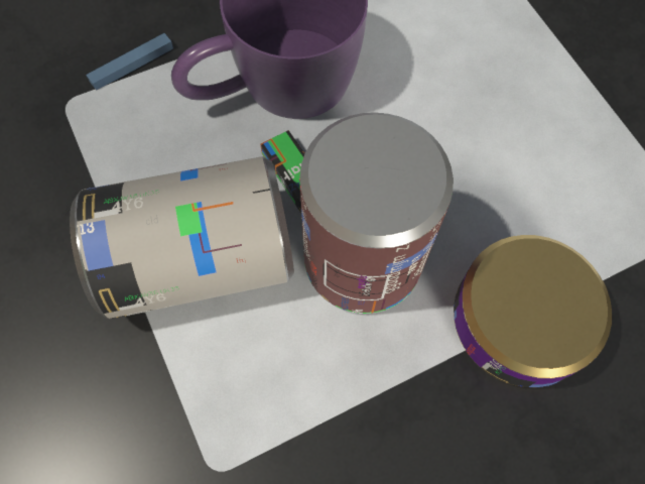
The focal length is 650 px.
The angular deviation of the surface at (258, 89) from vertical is 8 degrees.
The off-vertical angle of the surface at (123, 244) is 67 degrees.
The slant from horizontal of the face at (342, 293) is 90 degrees.
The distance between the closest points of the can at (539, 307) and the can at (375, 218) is 1.0 inches.
